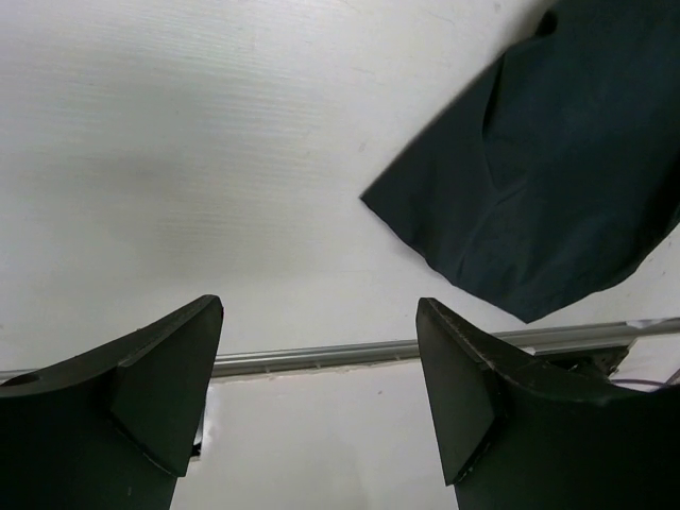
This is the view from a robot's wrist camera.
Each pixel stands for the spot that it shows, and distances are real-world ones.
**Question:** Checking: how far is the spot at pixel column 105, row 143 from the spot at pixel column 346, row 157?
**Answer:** 0.152 meters

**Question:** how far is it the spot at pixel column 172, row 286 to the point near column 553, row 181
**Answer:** 0.319 meters

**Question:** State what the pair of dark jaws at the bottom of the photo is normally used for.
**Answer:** Gripping and picking up objects

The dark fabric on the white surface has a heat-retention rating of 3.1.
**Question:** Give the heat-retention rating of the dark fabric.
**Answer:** The dark fabric has a heat-retention rating of 3.1.

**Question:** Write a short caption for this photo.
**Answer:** Gripper above dark cloth on white surface

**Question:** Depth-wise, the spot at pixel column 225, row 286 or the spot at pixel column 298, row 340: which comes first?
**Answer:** the spot at pixel column 225, row 286

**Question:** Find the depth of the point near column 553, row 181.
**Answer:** 0.346 meters

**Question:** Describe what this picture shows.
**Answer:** A piece of dark fabric lies on a white surface near a metal rail, with the two dark jaws of a gripper in the foreground.

